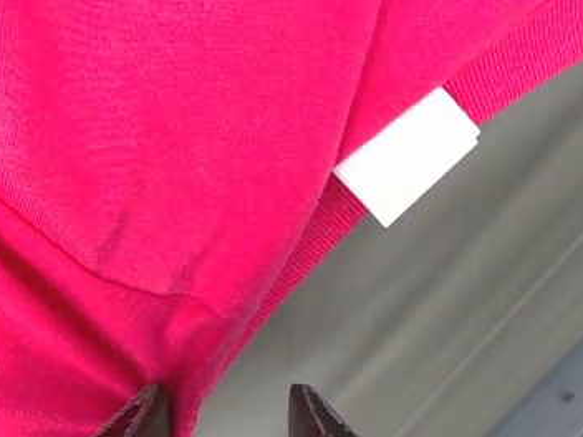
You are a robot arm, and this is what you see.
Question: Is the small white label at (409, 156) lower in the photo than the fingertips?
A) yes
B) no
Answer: B

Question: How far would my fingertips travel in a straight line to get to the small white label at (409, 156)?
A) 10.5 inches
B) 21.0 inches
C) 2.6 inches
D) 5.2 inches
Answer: C

